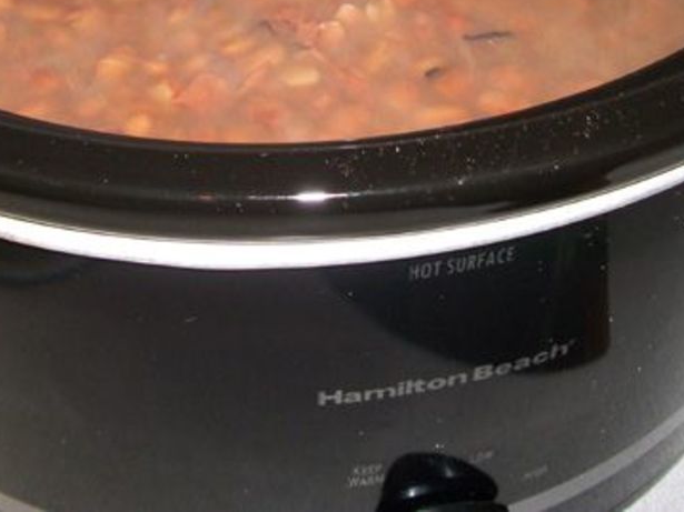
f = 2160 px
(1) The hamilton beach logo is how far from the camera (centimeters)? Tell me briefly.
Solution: 67.1 cm.
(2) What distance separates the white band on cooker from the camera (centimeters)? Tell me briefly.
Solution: Looks like 62.2 cm.
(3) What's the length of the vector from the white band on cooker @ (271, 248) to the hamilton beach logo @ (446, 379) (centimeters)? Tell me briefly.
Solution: They're about 8.5 cm apart.
